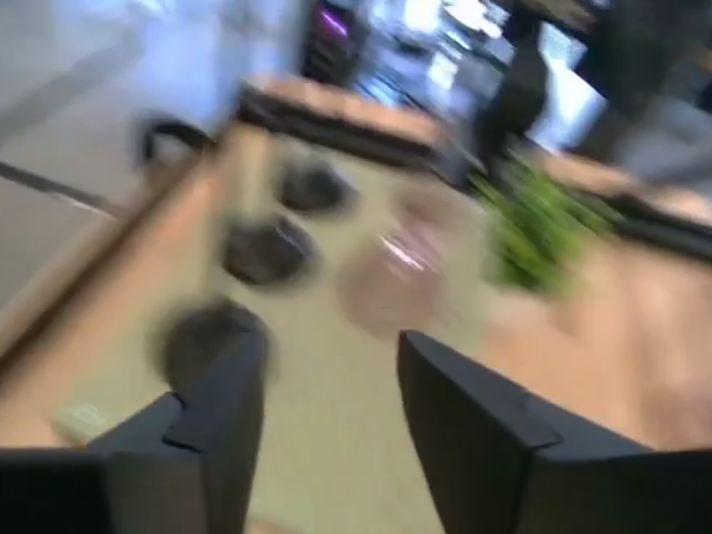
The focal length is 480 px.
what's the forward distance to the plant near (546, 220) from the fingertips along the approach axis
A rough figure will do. Roughly 31 cm
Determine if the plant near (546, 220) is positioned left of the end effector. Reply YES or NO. NO
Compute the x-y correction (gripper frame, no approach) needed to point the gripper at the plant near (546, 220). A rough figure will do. Right by 21 cm, then down by 4 cm
